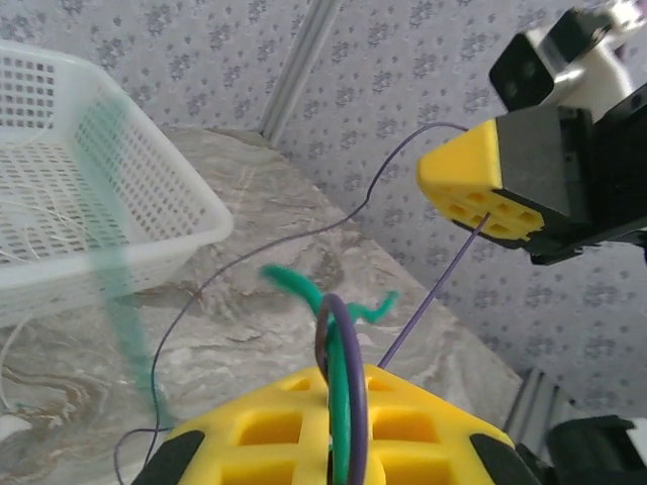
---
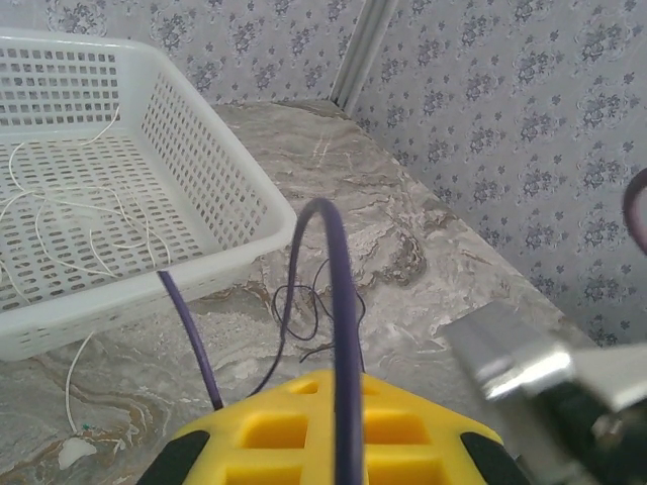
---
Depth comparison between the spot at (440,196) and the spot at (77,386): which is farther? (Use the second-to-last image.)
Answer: Comparing how far the spot at (440,196) and the spot at (77,386) are from the camera, the farther is the spot at (77,386).
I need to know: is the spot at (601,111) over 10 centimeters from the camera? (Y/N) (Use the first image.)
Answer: Y
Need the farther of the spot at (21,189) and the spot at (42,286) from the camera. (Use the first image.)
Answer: Between the spot at (21,189) and the spot at (42,286), the more distant from the lens is the spot at (21,189).
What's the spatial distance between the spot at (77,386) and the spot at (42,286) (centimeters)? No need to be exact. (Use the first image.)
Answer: The spot at (77,386) and the spot at (42,286) sit about 9 centimeters from each other.
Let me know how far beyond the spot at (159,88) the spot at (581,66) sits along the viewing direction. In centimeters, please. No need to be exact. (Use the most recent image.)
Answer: Behind the spot at (159,88), at a greater camera distance, sits the spot at (581,66), by 7 centimeters.
